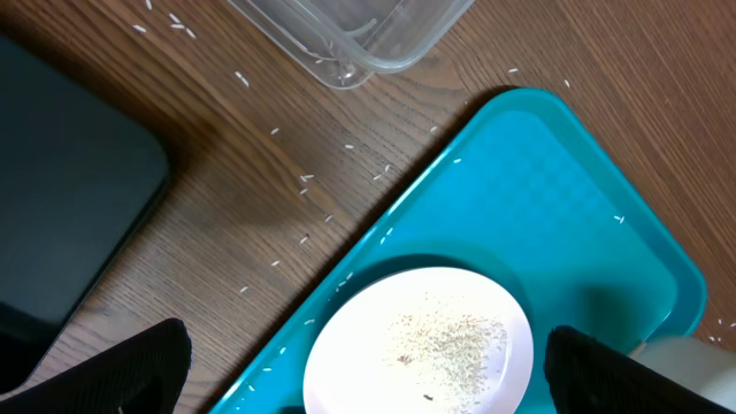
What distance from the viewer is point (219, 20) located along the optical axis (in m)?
0.227

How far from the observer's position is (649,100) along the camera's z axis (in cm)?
29.8

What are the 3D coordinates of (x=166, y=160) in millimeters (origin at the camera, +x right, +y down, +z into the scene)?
(-129, -30, 236)

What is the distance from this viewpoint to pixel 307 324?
28.1 cm

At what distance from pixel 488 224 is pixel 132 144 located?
0.833 feet

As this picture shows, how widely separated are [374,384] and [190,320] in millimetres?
148

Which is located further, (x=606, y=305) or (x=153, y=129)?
(x=606, y=305)

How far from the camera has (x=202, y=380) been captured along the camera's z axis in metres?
0.281

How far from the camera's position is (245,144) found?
0.810 feet

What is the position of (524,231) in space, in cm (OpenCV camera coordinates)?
(12.6, 1.9, 30.1)

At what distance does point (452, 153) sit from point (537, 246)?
4.44 inches

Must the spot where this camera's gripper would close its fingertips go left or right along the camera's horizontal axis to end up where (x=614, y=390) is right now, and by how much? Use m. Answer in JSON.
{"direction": "right", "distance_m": 0.047}

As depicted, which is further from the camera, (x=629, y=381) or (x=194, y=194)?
(x=194, y=194)

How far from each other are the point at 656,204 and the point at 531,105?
16.0 centimetres

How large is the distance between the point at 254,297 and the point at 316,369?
0.069m

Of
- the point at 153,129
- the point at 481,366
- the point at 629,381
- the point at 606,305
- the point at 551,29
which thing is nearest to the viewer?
the point at 629,381

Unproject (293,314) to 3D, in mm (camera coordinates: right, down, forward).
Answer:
(-54, 77, 269)

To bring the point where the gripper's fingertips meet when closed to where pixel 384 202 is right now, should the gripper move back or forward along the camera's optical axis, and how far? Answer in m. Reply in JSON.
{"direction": "forward", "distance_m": 0.179}

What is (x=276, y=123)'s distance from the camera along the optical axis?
247 millimetres

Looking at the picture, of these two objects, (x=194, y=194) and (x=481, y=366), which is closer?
(x=194, y=194)

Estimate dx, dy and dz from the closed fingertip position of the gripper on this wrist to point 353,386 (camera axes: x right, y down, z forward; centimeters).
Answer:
(-1.1, 10.6, 19.6)

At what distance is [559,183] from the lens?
297mm

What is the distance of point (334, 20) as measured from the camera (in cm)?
23.7

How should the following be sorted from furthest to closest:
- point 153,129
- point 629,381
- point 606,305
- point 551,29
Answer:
1. point 606,305
2. point 551,29
3. point 153,129
4. point 629,381

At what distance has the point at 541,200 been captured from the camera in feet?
0.975

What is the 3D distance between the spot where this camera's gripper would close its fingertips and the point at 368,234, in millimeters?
173

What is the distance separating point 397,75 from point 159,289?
0.221 m
